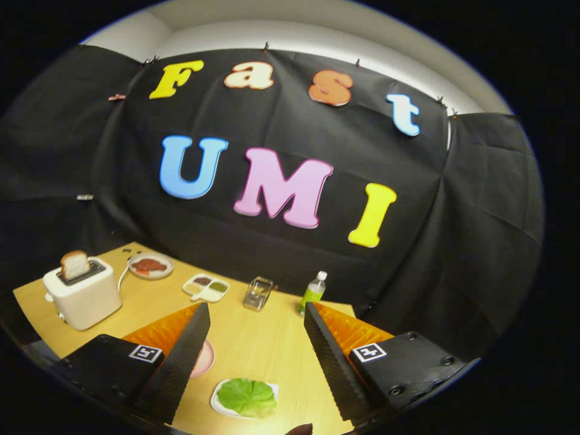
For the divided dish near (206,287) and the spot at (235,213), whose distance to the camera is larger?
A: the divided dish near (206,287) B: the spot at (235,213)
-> B
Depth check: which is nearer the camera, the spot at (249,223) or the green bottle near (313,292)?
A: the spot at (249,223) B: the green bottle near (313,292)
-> B
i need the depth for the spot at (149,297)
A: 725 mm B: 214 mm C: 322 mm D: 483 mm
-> D
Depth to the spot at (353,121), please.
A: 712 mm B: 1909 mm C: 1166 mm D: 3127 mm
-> A
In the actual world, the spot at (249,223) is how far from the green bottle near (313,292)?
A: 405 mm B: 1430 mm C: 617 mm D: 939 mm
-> A
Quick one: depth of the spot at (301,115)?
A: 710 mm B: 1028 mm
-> A
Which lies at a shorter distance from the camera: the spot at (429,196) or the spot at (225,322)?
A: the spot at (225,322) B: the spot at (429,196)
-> A
